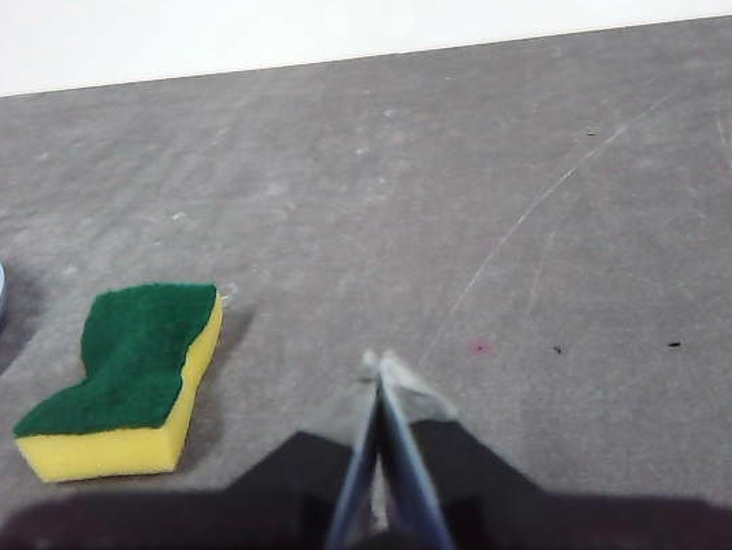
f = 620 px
Depth of the surface at x=712, y=397 from the viewer? Reply in plain English.
Answer:
In this image, the depth of the surface at x=712, y=397 is roughly 261 mm.
How far would I have to move to get from the surface at x=103, y=238 to the surface at x=56, y=71 in a straight line? Reply in plain English.
Answer:
distance from the surface at x=103, y=238 to the surface at x=56, y=71 is roughly 478 mm
what depth is the surface at x=15, y=140 at
Reply in plain English.
Answer:
The distance from the camera to the surface at x=15, y=140 is 680 mm.
How long would a straight line from the surface at x=214, y=478 to the surface at x=539, y=376 be? Reply in plain English.
Answer:
The surface at x=539, y=376 lies at a distance from the surface at x=214, y=478 of about 151 mm.
From where the camera sits, does the surface at x=214, y=478 lie nearer than the surface at x=478, y=164?
Answer:
Yes
depth of the surface at x=56, y=71
Reply in plain English.
Answer:
The surface at x=56, y=71 sits 815 mm from the camera.
The surface at x=103, y=238 vs the surface at x=539, y=376: is the first one nearer the camera?
Answer:
No
